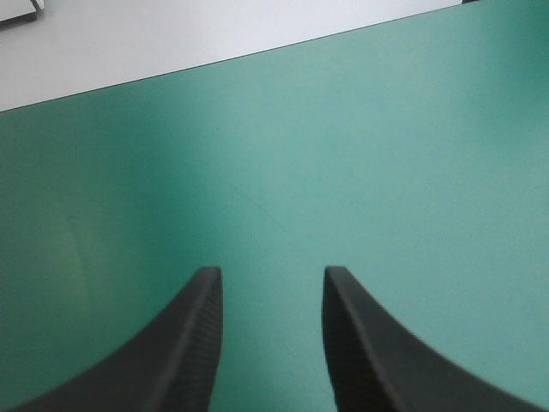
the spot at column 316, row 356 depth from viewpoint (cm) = 43
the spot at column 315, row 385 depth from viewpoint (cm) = 41
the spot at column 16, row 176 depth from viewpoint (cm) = 55
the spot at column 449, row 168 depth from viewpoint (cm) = 54
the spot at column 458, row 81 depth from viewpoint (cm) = 61
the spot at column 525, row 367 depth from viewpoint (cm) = 42
